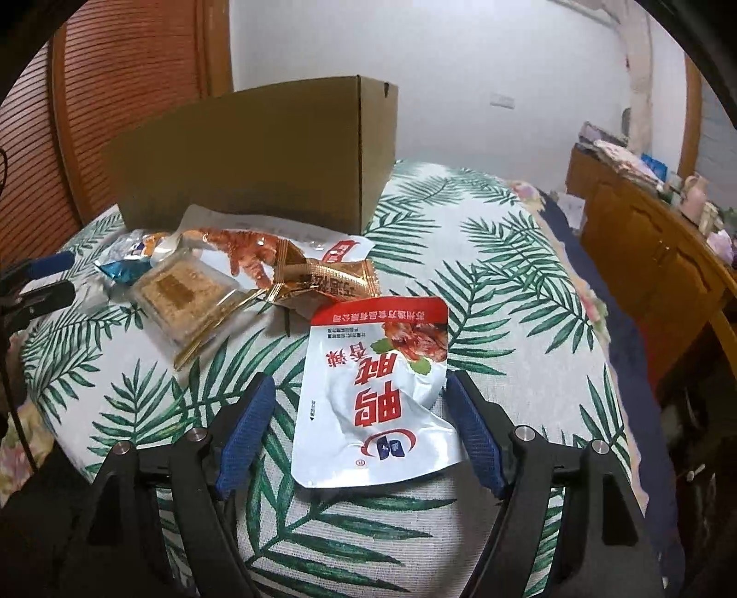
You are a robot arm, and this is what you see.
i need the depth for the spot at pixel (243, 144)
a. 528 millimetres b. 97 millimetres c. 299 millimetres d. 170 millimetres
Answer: d. 170 millimetres
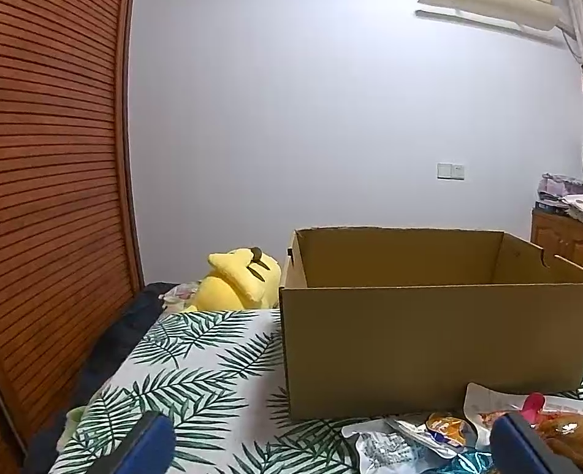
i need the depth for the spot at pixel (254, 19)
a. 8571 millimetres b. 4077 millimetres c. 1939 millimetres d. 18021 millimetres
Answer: c. 1939 millimetres
